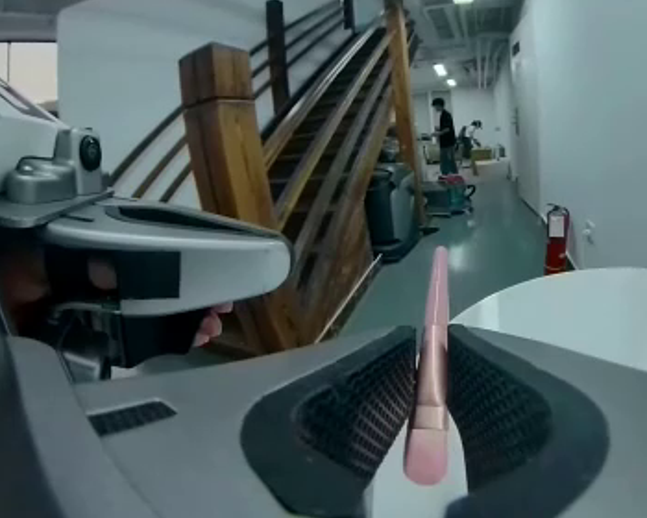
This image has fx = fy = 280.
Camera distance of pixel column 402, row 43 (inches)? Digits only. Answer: 79.7
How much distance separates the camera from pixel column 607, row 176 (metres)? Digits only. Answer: 0.720
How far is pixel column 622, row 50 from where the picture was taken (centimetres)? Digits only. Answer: 40.0
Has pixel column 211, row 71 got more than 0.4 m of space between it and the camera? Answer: Yes
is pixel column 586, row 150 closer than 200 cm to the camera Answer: Yes
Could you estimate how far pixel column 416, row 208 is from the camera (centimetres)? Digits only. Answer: 244.5
